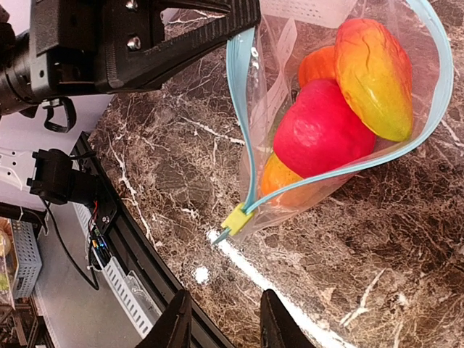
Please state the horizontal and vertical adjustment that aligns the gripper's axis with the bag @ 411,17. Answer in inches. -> 10.2 inches to the right, 7.3 inches up
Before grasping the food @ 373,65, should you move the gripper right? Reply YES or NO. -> YES
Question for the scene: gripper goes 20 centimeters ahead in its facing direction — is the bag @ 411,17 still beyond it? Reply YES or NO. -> YES
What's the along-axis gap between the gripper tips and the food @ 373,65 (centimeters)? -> 7.1 centimeters
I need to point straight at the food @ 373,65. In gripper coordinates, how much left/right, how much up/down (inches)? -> 3.3 inches to the right, 3.7 inches up
